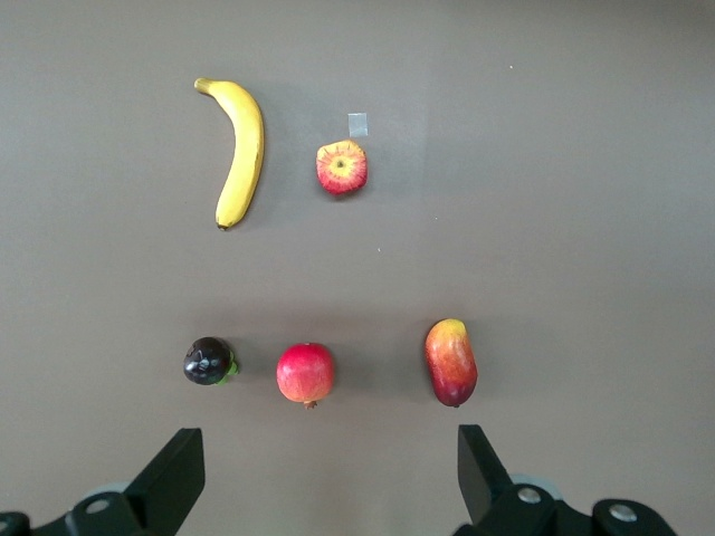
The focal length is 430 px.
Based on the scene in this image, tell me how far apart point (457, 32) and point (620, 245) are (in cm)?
36.5

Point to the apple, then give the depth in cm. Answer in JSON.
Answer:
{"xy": [343, 168], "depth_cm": 52.2}

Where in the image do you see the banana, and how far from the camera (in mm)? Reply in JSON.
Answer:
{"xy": [242, 151], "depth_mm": 544}

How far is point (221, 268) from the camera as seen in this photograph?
593mm

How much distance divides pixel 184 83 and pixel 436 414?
57.1 centimetres

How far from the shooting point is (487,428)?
638 mm

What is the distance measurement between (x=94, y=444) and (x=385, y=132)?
24.01 inches

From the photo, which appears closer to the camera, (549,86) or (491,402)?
(549,86)

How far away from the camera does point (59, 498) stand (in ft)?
2.087

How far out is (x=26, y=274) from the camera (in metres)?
0.586

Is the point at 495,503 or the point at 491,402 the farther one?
the point at 491,402

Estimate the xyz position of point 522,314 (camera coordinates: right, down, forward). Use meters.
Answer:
(0.229, 0.059, 0.613)

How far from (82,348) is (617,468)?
2.651 feet

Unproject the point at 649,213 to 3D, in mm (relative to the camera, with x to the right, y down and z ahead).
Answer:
(402, -82, 598)

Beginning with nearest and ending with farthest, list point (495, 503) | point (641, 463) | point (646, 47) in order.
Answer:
point (495, 503) → point (646, 47) → point (641, 463)

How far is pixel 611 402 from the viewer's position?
2.092 feet

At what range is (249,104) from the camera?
53.9cm

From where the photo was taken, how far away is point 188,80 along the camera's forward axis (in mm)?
556

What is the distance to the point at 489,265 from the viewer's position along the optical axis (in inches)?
23.71
